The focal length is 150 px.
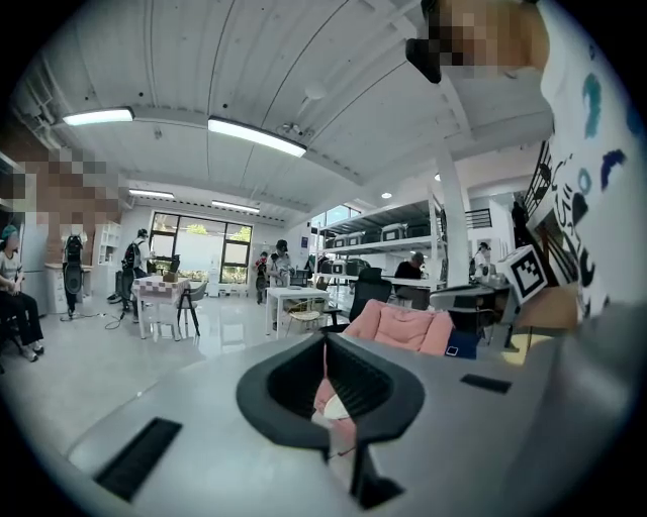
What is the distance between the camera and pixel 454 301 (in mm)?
196

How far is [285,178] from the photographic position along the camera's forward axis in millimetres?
2908

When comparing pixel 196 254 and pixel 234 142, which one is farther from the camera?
pixel 196 254

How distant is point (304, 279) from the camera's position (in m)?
5.883

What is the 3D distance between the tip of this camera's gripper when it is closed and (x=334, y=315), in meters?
1.734

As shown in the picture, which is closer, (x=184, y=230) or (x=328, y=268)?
(x=328, y=268)

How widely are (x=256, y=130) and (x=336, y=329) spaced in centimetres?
238.0

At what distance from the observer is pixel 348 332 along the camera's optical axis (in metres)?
1.031

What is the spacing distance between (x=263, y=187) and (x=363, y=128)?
2.515 m

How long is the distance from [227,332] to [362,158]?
3674 mm

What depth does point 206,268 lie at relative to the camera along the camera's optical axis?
4107mm

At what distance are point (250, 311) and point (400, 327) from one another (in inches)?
138.24

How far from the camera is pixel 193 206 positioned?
149.96 inches

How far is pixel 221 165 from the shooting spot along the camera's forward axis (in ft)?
7.545

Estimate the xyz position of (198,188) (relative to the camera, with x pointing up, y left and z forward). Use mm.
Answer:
(1540, 2718, 2662)

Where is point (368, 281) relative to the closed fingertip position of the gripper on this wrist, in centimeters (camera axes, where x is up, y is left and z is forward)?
(-22.2, -53.8, 160.9)

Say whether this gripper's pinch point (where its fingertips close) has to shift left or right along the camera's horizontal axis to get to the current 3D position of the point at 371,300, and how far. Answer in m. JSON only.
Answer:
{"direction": "right", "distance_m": 0.406}

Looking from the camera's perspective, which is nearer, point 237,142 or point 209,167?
point 237,142

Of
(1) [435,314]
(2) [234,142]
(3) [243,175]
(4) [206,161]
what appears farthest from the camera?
(3) [243,175]

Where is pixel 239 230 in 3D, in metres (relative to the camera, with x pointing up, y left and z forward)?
(0.903, 2.752, 4.697)

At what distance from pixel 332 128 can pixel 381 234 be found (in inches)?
61.77

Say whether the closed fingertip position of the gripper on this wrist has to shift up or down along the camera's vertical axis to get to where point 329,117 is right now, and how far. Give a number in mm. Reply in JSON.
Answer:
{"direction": "up", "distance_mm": 1777}

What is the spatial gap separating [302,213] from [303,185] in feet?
4.370

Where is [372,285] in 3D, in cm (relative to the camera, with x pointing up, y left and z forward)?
(-31.4, -57.8, 166.3)

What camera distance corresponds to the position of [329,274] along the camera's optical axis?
2.595 metres

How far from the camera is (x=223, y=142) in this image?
177.4 cm

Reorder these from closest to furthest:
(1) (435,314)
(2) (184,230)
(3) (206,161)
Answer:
(1) (435,314)
(3) (206,161)
(2) (184,230)
